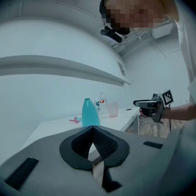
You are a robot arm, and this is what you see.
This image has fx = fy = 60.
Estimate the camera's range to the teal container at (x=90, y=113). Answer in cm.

about 23.2 cm

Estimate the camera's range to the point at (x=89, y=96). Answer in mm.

about 950 mm

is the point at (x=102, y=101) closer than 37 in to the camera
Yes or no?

yes

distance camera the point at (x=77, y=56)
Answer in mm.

about 733 mm

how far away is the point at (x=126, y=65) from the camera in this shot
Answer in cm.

about 246.0 cm

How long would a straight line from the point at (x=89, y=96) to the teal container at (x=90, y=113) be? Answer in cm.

about 73.3 cm

